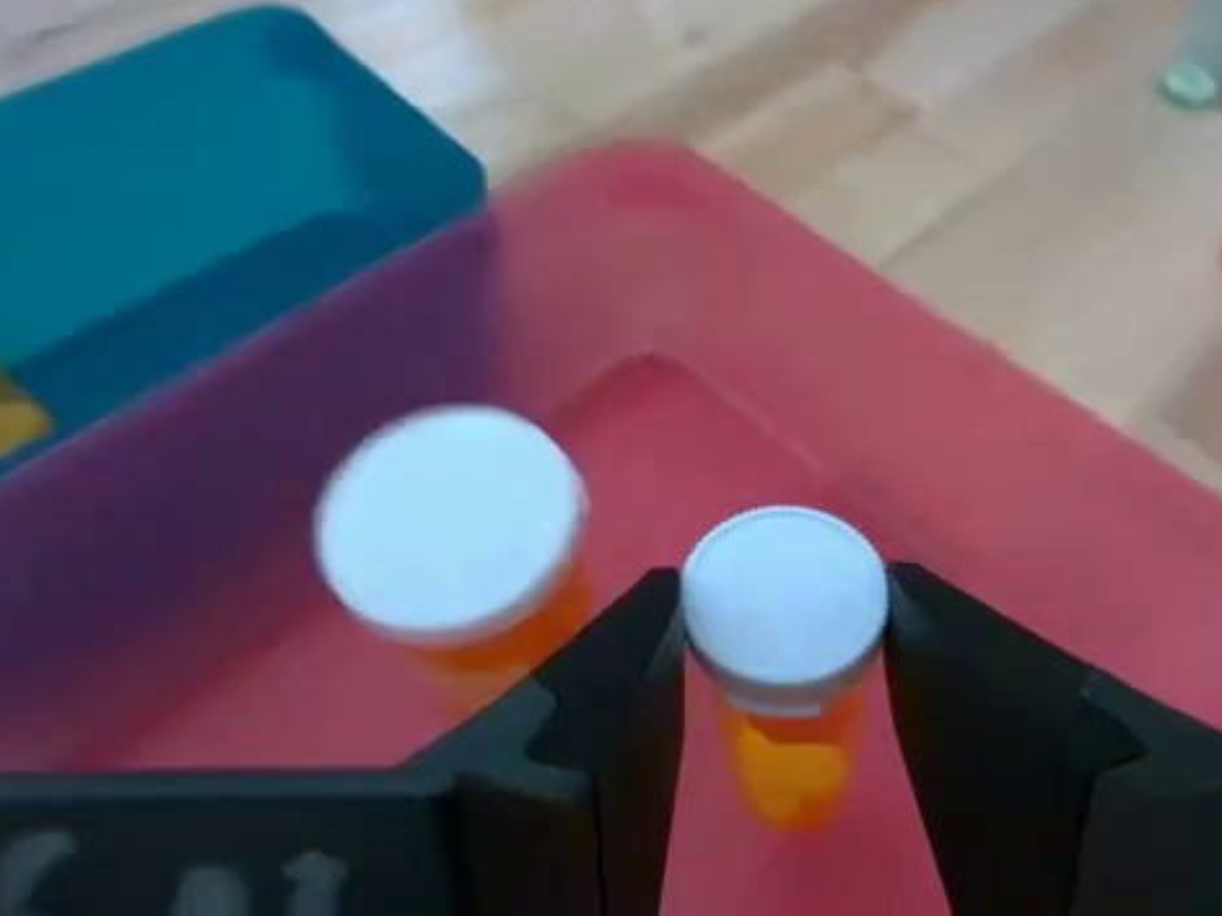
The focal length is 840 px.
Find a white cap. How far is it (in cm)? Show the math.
Pixel: (450, 512)
Opposite edges: (359, 615), (543, 432)
Apparent span = √((543 - 359)² + (615 - 432)²) = 260 px
Real span ≈ 4.4 cm
Distance = focal length × real span / apparent span = 840 × 4.4 / 260 = 14.2 cm
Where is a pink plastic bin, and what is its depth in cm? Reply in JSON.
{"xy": [634, 307], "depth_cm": 24.4}
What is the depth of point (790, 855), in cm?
17.9
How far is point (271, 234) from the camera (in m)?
0.287
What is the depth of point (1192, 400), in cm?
24.7
